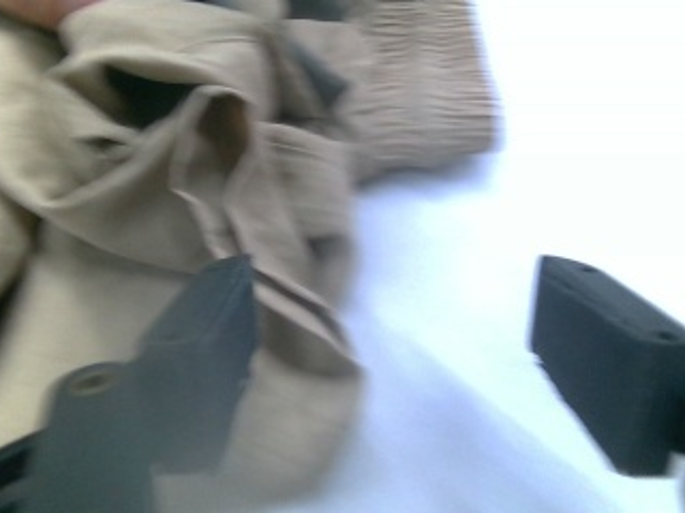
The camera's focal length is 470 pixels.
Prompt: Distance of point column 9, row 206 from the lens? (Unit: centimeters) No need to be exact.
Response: 14

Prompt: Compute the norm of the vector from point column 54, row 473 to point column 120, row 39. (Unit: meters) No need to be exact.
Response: 0.12

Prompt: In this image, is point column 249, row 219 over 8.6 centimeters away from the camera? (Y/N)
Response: Y

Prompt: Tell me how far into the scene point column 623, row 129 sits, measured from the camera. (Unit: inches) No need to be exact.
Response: 8

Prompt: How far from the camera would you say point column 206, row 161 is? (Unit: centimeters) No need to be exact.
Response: 13

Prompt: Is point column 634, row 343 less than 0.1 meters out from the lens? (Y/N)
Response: Y

